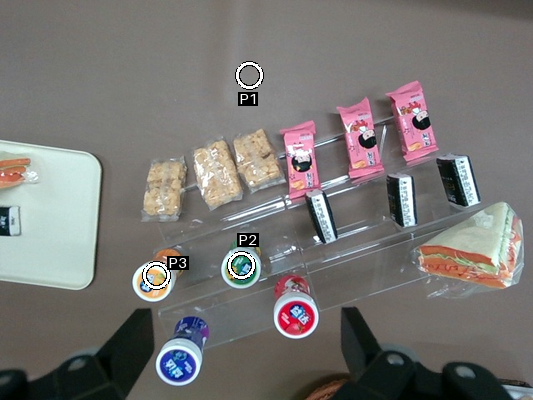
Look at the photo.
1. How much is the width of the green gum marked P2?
about 0.055 m
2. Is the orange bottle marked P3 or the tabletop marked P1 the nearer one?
the orange bottle
